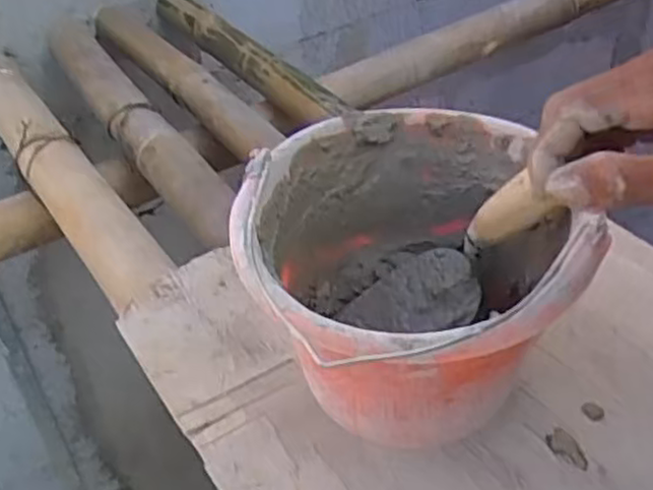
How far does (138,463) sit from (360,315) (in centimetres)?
150.5

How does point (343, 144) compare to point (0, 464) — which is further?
point (0, 464)

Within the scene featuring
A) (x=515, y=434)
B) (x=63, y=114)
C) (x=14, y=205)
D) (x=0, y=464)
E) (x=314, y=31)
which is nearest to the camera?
(x=515, y=434)

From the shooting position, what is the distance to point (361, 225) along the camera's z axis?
23.90 inches

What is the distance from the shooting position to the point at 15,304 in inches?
58.75

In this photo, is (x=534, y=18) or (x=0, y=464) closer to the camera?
(x=534, y=18)

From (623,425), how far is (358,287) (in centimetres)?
22.3

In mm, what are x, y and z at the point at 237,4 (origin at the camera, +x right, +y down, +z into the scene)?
(-173, -466, 1428)

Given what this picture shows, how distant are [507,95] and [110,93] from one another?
3.584 feet

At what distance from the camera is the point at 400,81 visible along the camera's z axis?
1.139 meters

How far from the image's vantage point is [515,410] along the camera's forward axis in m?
0.539

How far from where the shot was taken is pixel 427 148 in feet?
1.912

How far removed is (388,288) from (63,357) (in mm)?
1234

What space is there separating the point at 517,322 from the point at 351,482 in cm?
18.5

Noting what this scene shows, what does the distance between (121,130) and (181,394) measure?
497 millimetres

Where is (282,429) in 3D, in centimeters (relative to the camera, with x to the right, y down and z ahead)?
(-3.2, 13.4, 53.7)

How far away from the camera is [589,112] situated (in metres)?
0.316

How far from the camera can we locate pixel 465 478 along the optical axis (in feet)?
1.641

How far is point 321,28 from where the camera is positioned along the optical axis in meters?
1.525

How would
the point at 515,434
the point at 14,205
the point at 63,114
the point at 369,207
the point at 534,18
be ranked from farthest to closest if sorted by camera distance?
the point at 63,114 → the point at 534,18 → the point at 14,205 → the point at 369,207 → the point at 515,434

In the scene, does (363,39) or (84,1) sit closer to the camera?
(84,1)

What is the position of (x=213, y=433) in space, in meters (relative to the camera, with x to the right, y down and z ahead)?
(-0.082, 0.137, 0.536)

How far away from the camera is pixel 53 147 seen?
0.916 m
